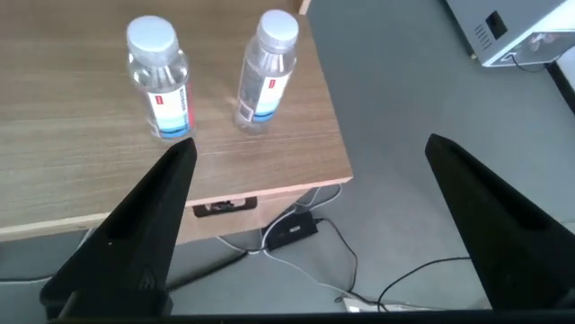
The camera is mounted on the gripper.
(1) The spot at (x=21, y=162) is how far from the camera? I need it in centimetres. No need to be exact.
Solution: 36 cm
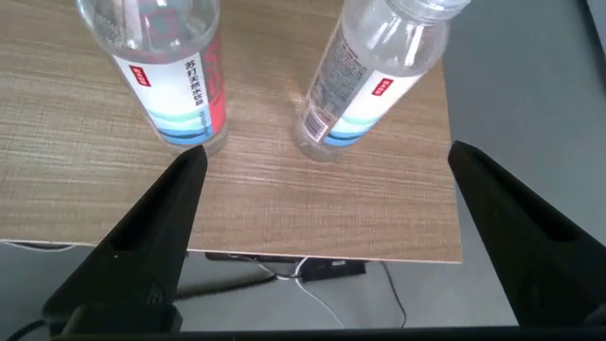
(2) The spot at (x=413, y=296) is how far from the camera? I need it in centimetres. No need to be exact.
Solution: 108 cm
